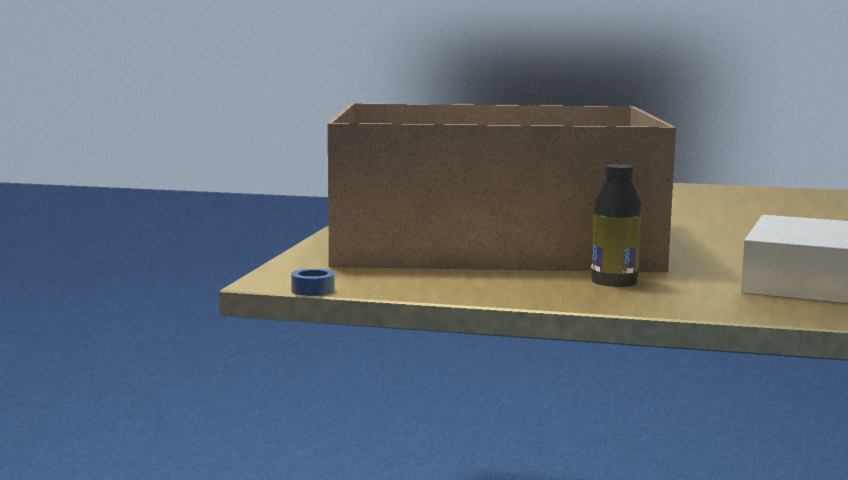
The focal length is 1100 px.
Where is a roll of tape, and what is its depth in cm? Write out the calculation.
Pixel: (313, 282)
Edge pixels: (291, 282), (334, 282)
Span in pixels = 334 − 291 = 43 px
Actual span ≈ 4.6 cm
Depth = focal length × actual span / span in pixels = 1100 × 4.6 / 43 = 117.7 cm
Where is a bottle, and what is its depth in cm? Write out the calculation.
Pixel: (616, 229)
Edge pixels: (613, 286), (619, 164)
Span in pixels = √((619 − 613)² + (286 − 164)²) = 122 px
Actual span ≈ 13.5 cm
Depth = focal length × actual span / span in pixels = 1100 × 13.5 / 122 = 121.7 cm
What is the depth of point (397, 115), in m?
1.56
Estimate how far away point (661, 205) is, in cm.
127.7
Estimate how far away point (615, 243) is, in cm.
120.9
